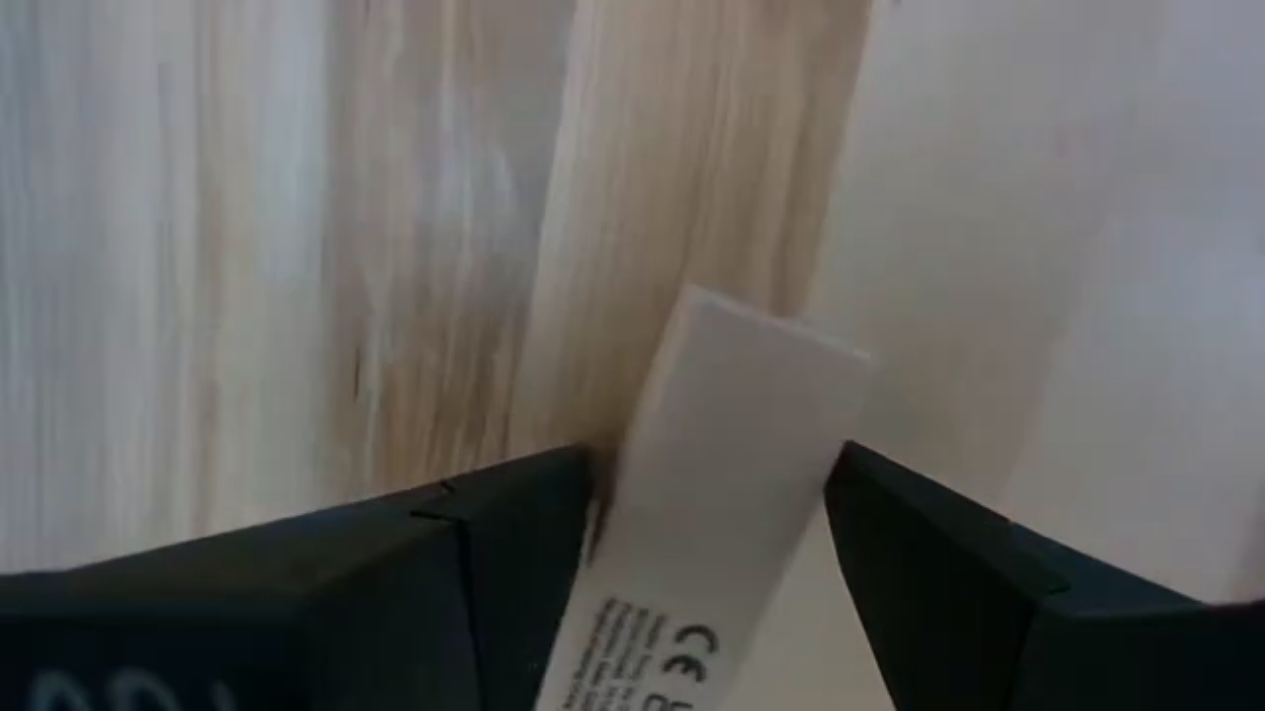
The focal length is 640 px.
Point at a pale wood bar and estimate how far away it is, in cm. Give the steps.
Location: (722, 492)
Endpoints: (615, 497), (789, 563)
Span in pixels = √((789 − 615)² + (563 − 497)²) = 186 px
True span ≈ 2.9 cm
Distance = focal length × true span / span in pixels = 640 × 2.9 / 186 = 10.0 cm
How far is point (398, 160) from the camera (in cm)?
9.3
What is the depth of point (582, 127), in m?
0.093
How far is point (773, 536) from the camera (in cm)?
9.7
